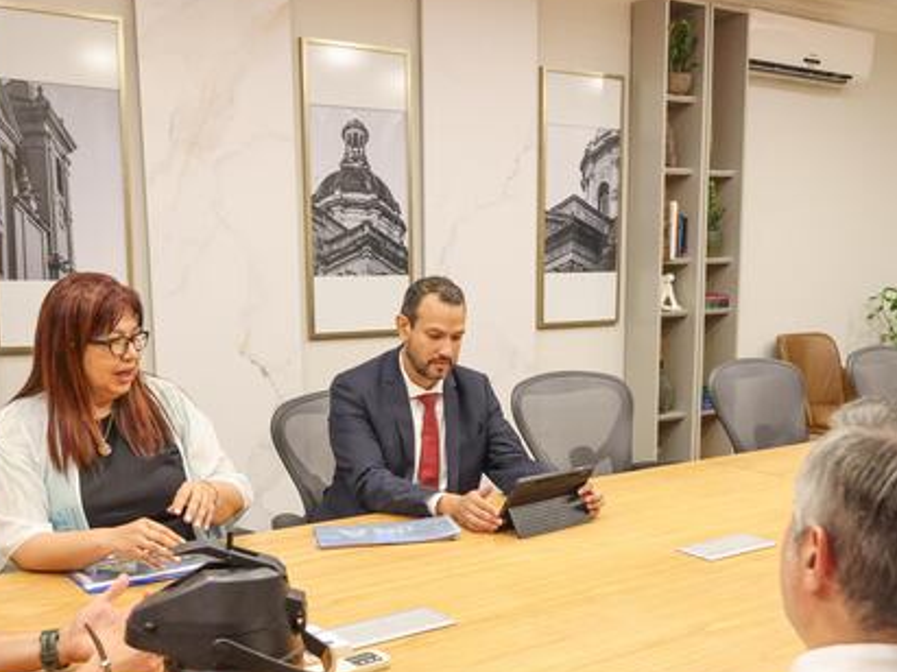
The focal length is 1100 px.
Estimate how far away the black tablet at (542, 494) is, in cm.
257.1
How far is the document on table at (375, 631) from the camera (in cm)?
188.2
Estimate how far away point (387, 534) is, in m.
2.48
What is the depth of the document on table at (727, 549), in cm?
243.6
